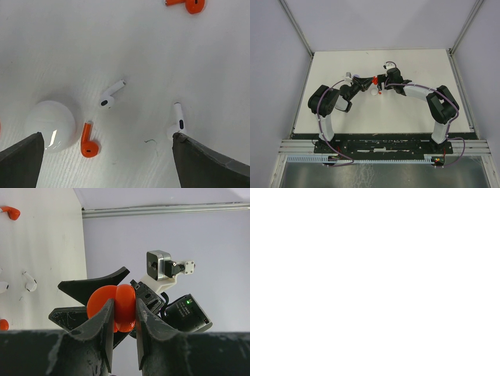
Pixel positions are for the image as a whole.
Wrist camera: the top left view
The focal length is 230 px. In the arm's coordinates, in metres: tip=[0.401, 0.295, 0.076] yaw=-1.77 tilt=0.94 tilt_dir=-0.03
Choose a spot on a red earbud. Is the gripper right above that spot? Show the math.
Red earbud: at (89, 141)
Spot straight below the gripper: (123, 131)
Error right in the picture ~ -0.032 m
Error up in the picture ~ -0.008 m
Picture right, in the arm's axes = (cos(yaw), sin(yaw)) = (cos(-1.77), sin(-1.77)) = (-0.198, -0.980)
Picture up, in the arm's axes = (-sin(yaw), cos(yaw)) = (0.980, -0.198)
Move = error right * picture right + error up * picture up = -0.032 * (-0.198, -0.980) + (-0.008) * (0.980, -0.198) = (-0.002, 0.033) m
Target = tip + move = (0.401, 0.295) + (-0.002, 0.033) = (0.399, 0.328) m
Distance to move = sqrt((-0.002)**2 + 0.033**2) = 0.033 m
Lined up (within 0.02 m)? 0.033 >= 0.02, so no
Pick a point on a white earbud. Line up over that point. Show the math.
White earbud: at (110, 92)
Spot straight below the gripper: (123, 131)
Error right in the picture ~ -0.011 m
Error up in the picture ~ 0.035 m
Picture right, in the arm's axes = (cos(yaw), sin(yaw)) = (cos(-1.77), sin(-1.77)) = (-0.198, -0.980)
Picture up, in the arm's axes = (-sin(yaw), cos(yaw)) = (0.980, -0.198)
Move = error right * picture right + error up * picture up = -0.011 * (-0.198, -0.980) + 0.035 * (0.980, -0.198) = (0.036, 0.004) m
Target = tip + move = (0.401, 0.295) + (0.036, 0.004) = (0.437, 0.299) m
Distance to move = sqrt(0.036**2 + 0.004**2) = 0.036 m
Already lined up (within 0.02 m)? 0.036 >= 0.02, so no
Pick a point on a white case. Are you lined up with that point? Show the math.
White case: at (51, 125)
Spot straight below the gripper: (123, 131)
Error right in the picture ~ -0.061 m
Error up in the picture ~ 0.006 m
Picture right, in the arm's axes = (cos(yaw), sin(yaw)) = (cos(-1.77), sin(-1.77)) = (-0.198, -0.980)
Picture up, in the arm's axes = (-sin(yaw), cos(yaw)) = (0.980, -0.198)
Move = error right * picture right + error up * picture up = -0.061 * (-0.198, -0.980) + 0.006 * (0.980, -0.198) = (0.018, 0.059) m
Target = tip + move = (0.401, 0.295) + (0.018, 0.059) = (0.419, 0.354) m
Distance to move = sqrt(0.018**2 + 0.059**2) = 0.062 m
Lined up (within 0.02 m)? 0.062 >= 0.02, so no
